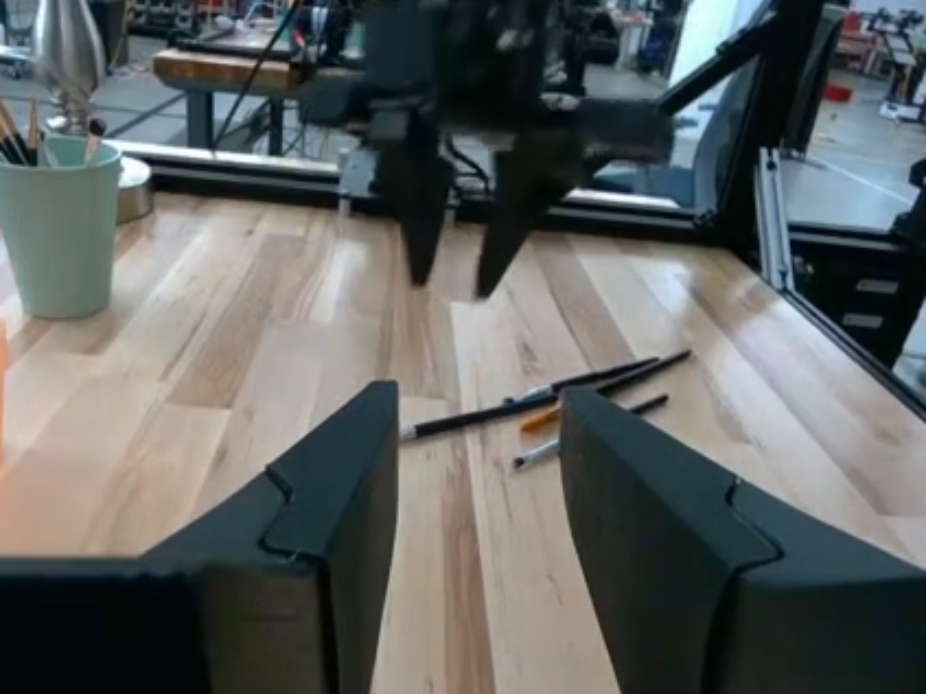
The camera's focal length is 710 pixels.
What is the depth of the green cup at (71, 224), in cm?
43.0
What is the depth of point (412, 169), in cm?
35.6
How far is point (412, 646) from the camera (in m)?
0.277
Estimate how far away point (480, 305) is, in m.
0.576
